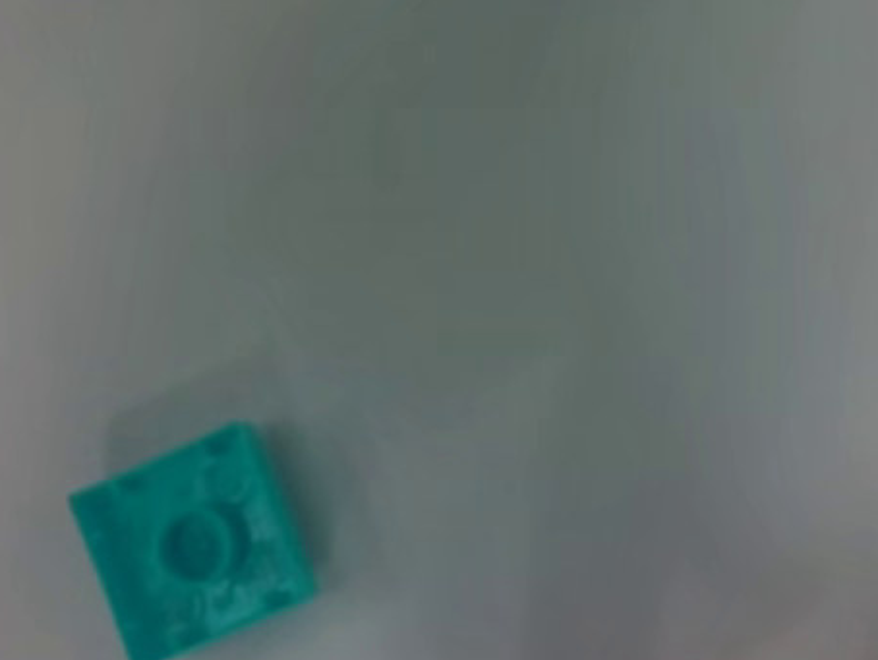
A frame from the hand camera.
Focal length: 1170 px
Q1. To grasp the green block, what opening width is needed?
Options: 3.3 cm | 2.0 cm | 1.2 cm | 0.7 cm
A1. 3.3 cm

Q2. Camera-to-green block range?
Options: 10.0 cm | 19.9 cm
A2. 19.9 cm

